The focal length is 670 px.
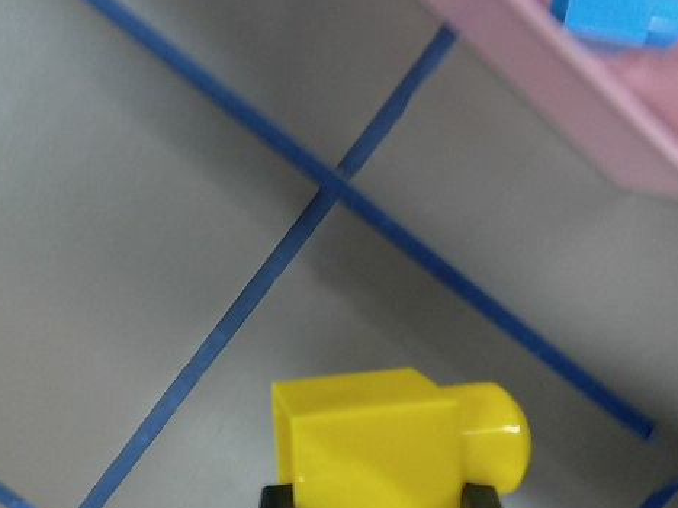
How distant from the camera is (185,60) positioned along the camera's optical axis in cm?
33.8

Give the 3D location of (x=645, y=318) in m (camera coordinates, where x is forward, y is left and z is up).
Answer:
(0.350, -0.159, -0.034)

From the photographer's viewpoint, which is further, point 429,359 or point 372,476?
point 429,359

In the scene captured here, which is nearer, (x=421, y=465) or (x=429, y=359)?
(x=421, y=465)

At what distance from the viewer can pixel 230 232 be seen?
0.346 metres

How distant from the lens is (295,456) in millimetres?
145

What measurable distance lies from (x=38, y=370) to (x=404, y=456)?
26.9 centimetres

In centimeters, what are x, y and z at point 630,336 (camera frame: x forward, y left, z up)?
(35.1, -15.2, -4.3)

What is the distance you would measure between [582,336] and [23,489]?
31.0 centimetres

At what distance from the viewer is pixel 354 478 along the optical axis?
0.477 feet

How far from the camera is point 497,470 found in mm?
158

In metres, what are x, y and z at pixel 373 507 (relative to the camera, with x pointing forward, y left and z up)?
(0.146, -0.008, -0.055)

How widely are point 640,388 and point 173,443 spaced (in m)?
0.249

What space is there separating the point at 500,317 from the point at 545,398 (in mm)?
50

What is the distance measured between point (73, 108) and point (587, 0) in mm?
249

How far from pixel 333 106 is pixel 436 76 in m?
0.053

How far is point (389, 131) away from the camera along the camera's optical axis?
0.342m

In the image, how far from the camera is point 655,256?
0.347 metres

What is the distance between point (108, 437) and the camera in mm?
356

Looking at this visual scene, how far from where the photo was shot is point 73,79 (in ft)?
1.112
